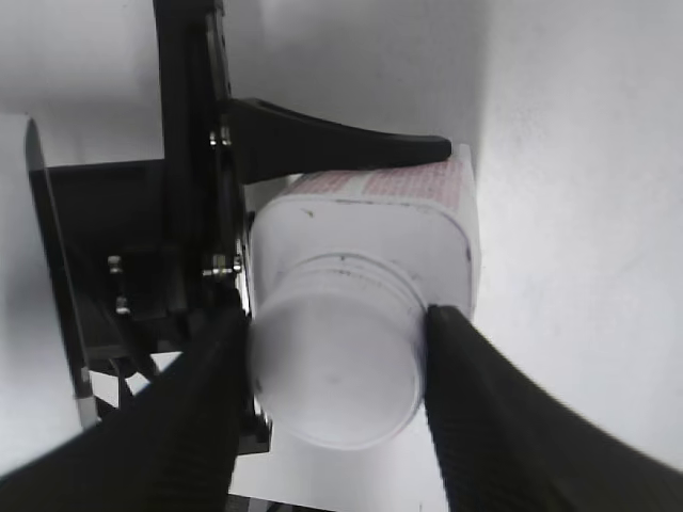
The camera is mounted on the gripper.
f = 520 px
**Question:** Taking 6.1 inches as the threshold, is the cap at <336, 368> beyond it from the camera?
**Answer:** No.

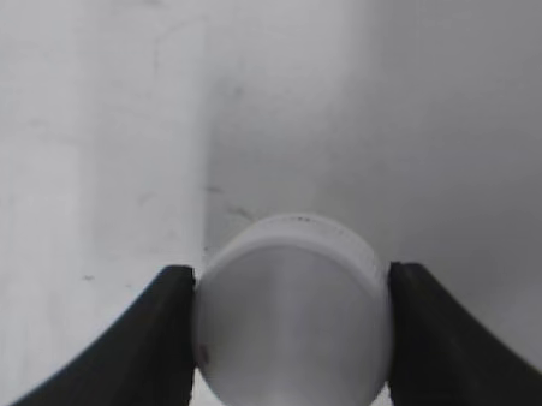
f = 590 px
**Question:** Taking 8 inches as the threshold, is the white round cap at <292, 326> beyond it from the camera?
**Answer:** No.

